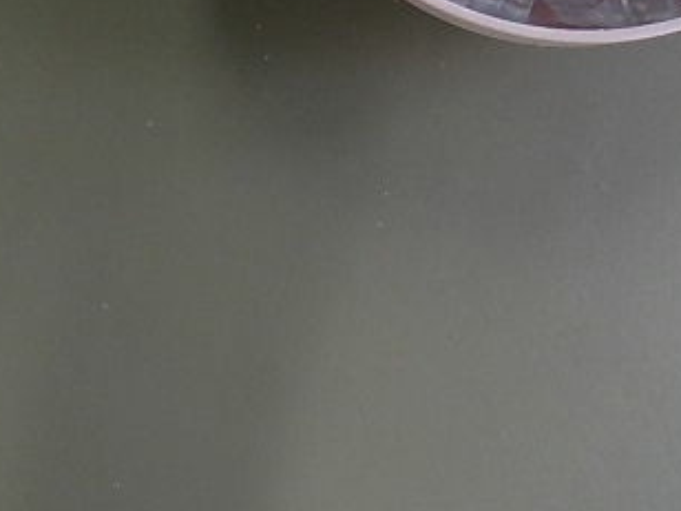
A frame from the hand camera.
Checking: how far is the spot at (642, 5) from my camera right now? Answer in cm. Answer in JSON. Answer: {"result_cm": 30.5}
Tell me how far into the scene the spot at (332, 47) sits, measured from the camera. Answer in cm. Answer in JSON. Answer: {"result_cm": 37.5}
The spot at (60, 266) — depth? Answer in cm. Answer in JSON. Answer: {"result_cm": 37.8}
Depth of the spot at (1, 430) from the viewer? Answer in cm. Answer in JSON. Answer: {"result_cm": 37.8}
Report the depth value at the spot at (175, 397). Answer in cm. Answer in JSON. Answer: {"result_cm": 37.5}
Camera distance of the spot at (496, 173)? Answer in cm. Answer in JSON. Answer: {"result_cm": 37.1}
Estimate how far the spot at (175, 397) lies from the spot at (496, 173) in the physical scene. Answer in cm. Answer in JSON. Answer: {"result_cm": 14.1}
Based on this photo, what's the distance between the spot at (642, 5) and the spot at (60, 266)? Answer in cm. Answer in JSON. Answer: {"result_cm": 22.1}
